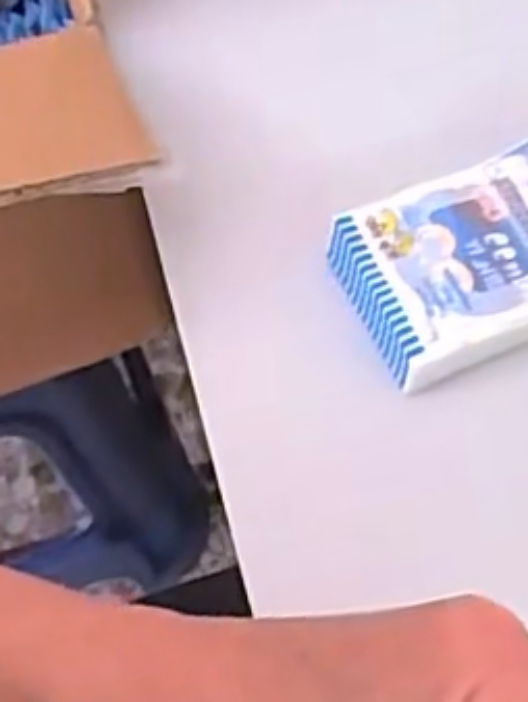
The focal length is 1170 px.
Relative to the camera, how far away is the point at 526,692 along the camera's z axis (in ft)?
0.764

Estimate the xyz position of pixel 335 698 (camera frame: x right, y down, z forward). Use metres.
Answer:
(0.015, 0.072, 0.239)

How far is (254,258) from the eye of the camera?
455 mm

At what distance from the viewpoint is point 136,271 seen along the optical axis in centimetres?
60.5

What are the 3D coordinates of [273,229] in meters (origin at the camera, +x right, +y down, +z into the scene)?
(0.004, -0.047, 0.455)

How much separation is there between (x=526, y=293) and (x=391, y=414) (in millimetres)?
66

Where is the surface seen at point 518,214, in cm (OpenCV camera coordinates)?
(9.5, -5.1, 43.5)

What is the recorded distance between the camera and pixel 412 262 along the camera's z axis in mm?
427

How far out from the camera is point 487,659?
0.237m

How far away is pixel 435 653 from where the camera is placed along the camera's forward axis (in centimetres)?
24.2

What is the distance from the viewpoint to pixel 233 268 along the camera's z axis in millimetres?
455

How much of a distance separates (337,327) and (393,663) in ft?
0.716

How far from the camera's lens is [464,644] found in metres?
0.241

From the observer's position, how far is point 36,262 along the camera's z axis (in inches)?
22.68
